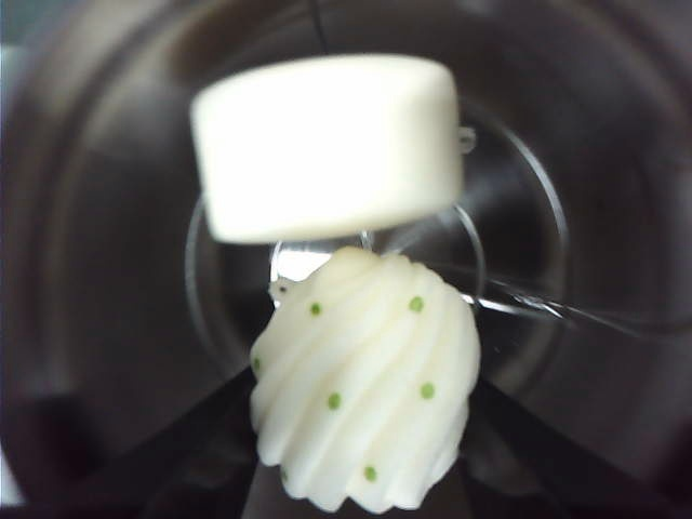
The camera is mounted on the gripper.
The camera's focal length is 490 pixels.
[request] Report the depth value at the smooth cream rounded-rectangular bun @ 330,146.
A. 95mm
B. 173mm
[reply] A
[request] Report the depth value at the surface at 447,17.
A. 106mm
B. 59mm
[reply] A
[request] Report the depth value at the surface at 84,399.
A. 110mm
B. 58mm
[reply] A
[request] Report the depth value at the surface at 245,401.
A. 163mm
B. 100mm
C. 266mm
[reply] B
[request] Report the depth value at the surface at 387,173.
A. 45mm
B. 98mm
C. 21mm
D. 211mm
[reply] B
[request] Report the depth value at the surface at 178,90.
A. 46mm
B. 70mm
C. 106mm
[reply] C
